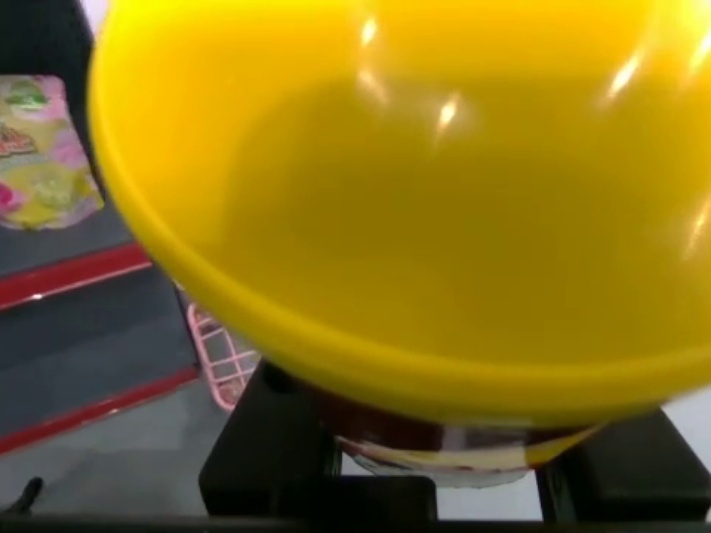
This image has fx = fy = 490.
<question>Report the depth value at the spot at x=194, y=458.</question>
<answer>42.5 inches</answer>
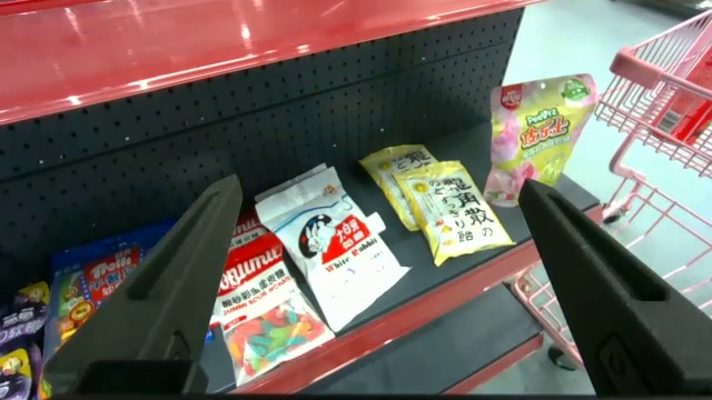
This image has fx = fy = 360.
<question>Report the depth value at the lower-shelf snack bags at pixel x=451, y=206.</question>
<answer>22.7 inches</answer>
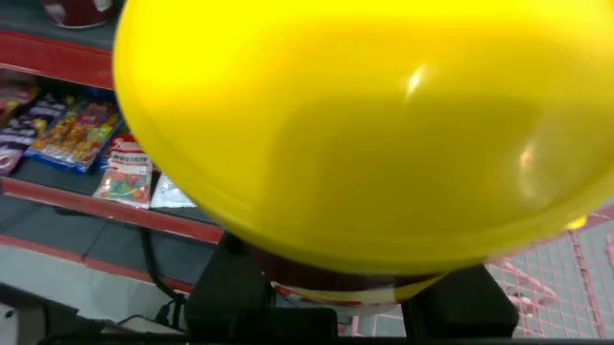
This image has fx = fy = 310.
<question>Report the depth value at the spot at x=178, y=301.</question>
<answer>39.4 inches</answer>
